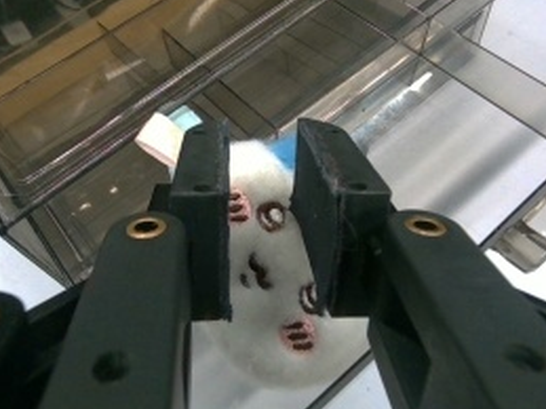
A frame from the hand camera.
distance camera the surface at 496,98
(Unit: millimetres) around 249 mm
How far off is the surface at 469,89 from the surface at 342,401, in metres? around 0.176 m
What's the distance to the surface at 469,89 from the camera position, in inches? around 10.0 in
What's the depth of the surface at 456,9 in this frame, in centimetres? around 18.1 cm
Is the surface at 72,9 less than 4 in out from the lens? no
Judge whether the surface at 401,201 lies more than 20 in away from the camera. no
